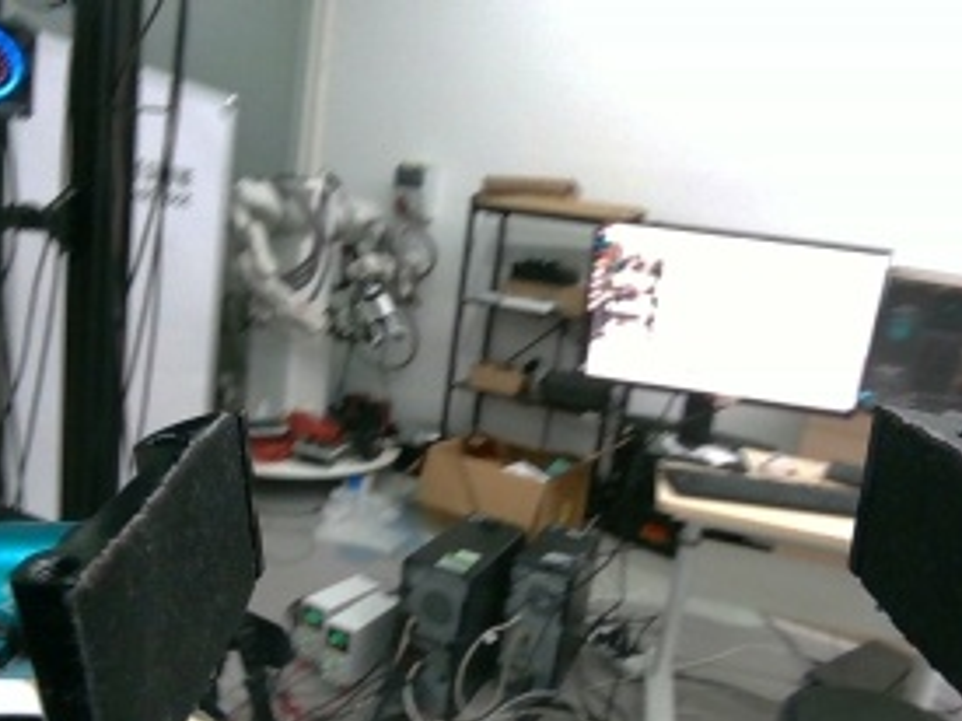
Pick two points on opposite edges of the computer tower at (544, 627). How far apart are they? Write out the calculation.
Real size ≈ 42.3 cm
Edge pixels: (536, 688), (559, 528)
Size in pixels = √((559 - 536)² + (688 - 528)²) = 162 px
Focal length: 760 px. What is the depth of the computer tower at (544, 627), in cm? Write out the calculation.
Depth = focal length × real size / size in pixels = 760 × 42.3 / 162 = 198.4 cm
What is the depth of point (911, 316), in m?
1.68
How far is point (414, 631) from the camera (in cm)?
174.5
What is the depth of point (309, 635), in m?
1.87
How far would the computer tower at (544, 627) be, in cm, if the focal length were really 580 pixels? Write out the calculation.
Depth = focal length × real size / size in pixels = 580 × 42.3 / 162 = 151.4 cm
